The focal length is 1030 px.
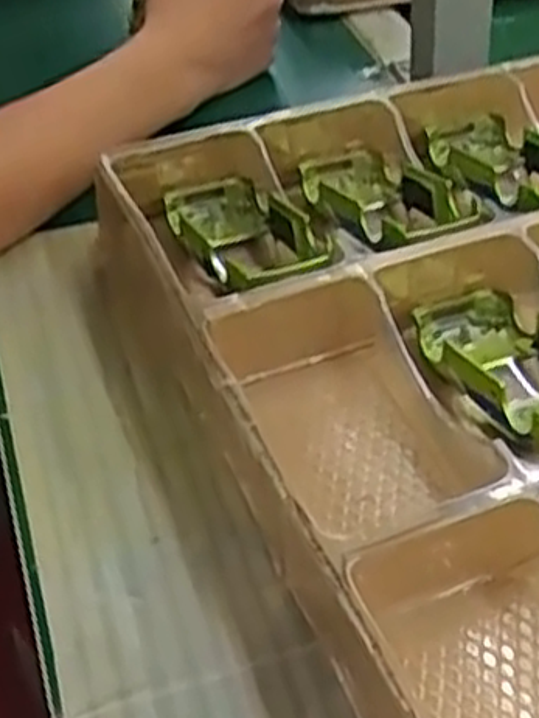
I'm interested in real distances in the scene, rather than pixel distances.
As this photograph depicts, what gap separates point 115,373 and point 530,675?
0.831 ft

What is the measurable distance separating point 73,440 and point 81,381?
40mm

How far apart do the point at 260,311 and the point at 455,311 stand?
3.88 inches

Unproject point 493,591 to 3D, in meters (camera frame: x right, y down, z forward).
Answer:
(0.086, 0.089, 0.382)

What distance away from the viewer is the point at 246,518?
1.441ft

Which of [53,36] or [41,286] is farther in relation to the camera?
[53,36]

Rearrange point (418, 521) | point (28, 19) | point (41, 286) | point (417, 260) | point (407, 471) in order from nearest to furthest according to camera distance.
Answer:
point (418, 521) < point (407, 471) < point (417, 260) < point (41, 286) < point (28, 19)

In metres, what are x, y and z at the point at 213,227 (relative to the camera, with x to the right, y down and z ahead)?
(-0.029, -0.070, 0.586)

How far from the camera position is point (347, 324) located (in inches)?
19.41

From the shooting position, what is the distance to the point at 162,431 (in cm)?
48.0

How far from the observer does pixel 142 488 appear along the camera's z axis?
0.448 m

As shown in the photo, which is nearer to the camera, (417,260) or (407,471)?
(407,471)

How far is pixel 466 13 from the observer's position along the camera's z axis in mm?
661

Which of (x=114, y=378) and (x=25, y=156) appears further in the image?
(x=25, y=156)

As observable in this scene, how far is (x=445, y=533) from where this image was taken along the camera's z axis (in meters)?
0.362

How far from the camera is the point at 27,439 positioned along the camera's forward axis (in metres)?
0.479

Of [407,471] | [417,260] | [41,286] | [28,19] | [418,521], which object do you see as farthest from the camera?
[28,19]

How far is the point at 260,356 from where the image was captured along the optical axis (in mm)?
485

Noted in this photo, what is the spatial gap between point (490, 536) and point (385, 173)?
0.929 ft

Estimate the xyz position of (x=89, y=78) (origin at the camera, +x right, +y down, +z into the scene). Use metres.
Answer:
(-0.101, -0.158, 0.636)

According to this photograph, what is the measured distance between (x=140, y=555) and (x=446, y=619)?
0.129 meters

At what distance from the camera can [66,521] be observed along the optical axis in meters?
0.439

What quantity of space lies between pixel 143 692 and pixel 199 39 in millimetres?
456
